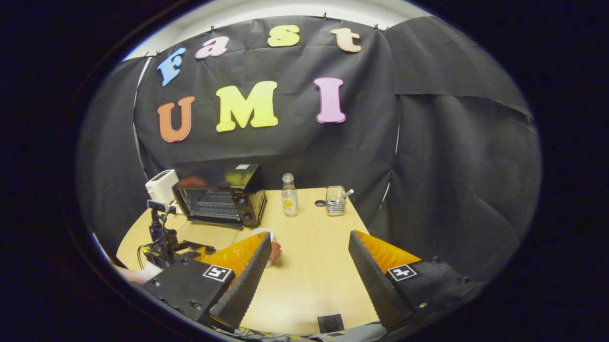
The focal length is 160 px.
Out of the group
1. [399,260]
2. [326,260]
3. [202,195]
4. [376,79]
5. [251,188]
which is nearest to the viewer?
[399,260]

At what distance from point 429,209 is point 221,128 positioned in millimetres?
1228

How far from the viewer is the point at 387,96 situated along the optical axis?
0.752 metres

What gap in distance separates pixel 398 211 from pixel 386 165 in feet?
1.165

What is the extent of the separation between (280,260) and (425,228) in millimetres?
747

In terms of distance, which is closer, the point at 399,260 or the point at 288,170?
the point at 399,260

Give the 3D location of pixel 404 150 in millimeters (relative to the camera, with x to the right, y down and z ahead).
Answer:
(589, -144, 777)

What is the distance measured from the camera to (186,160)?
797 mm

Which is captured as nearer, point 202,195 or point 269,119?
point 202,195

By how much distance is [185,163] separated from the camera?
802 mm

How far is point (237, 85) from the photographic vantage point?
0.700 metres

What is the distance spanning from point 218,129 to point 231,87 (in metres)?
0.289

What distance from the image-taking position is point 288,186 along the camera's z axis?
1.748 feet

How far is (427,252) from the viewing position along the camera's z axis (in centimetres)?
52.9

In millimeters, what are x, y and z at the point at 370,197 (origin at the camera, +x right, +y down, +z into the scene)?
(454, 204, 992)

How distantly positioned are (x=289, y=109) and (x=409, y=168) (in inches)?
30.30

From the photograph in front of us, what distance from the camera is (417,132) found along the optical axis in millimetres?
649

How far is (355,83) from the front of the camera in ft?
2.375

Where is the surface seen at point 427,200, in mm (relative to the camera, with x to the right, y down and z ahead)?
(631, 169, 604)

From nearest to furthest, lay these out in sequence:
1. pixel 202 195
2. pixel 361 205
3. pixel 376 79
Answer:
pixel 202 195 → pixel 376 79 → pixel 361 205

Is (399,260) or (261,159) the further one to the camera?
(261,159)

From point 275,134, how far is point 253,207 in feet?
1.658

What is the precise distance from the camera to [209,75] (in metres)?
0.627
